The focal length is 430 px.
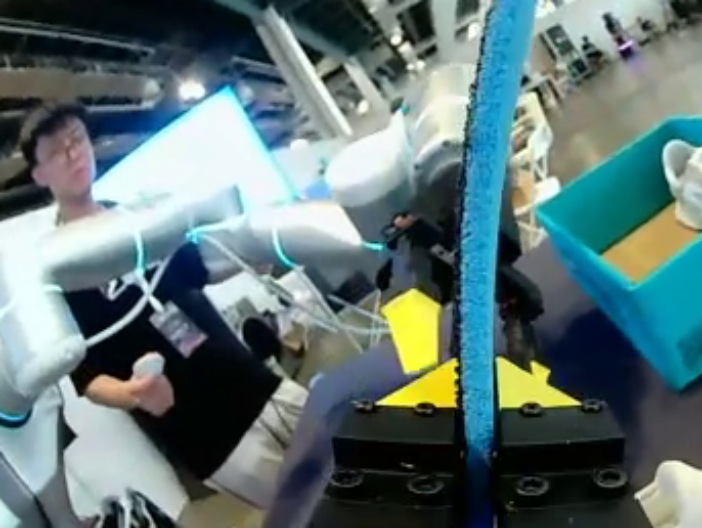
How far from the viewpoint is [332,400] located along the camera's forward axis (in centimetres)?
90.6

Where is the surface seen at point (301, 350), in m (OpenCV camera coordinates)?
(-0.537, 0.896, 4.420)

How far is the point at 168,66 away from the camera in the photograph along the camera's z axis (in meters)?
6.42

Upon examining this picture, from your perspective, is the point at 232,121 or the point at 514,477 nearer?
the point at 514,477

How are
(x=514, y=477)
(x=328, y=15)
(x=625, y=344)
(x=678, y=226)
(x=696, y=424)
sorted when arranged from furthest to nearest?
(x=328, y=15), (x=678, y=226), (x=625, y=344), (x=696, y=424), (x=514, y=477)

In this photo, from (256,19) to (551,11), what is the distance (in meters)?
5.24

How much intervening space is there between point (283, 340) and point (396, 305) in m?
4.28

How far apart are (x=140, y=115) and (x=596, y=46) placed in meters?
8.15

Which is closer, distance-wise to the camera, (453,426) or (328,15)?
(453,426)

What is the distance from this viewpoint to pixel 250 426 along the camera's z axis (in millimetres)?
1017

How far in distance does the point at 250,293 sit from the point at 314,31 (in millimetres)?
5514

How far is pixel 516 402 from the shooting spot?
0.09 m

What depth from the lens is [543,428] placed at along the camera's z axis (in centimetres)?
7.5

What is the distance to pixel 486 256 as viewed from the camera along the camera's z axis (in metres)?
0.07

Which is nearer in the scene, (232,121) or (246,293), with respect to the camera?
(232,121)

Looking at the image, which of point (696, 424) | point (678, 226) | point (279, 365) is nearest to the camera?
point (696, 424)

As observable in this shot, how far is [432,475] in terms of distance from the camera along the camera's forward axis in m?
0.07

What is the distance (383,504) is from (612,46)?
8065 mm

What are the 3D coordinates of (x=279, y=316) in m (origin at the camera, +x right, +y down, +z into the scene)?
(-0.760, 0.544, 4.448)

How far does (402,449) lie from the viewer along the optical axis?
79 mm

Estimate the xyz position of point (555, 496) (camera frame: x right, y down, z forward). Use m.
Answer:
(0.032, 0.043, 0.063)

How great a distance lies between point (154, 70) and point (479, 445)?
7.73 m

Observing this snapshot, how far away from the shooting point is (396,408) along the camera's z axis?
0.09 m
